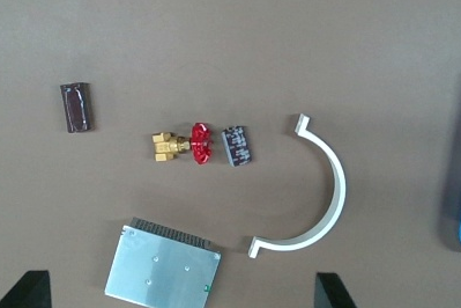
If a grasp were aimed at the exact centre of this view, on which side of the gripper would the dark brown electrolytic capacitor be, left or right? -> left
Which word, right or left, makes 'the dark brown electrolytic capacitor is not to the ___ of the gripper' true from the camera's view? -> right
